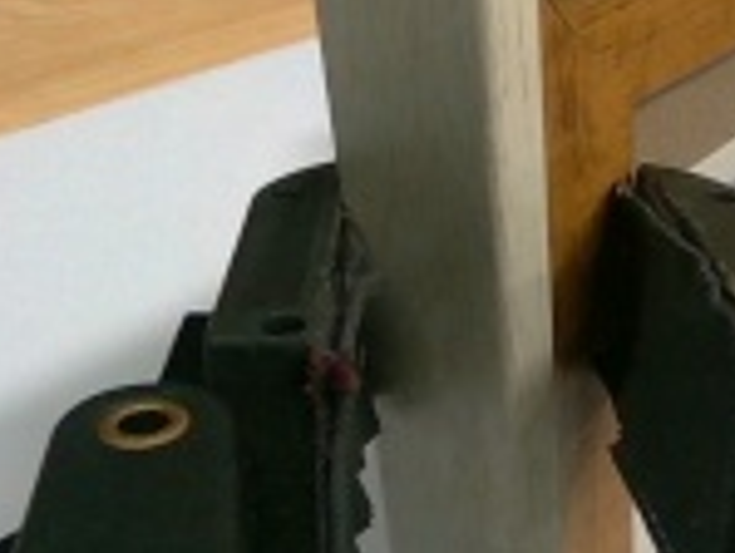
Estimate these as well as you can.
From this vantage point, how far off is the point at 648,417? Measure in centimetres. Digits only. 9.1
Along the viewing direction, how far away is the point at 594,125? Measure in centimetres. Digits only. 9.5
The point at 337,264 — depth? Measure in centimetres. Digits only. 9.2
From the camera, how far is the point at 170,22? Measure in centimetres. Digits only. 39.9
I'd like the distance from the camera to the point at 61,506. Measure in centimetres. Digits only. 6.5
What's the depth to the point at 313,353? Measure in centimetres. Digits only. 7.7
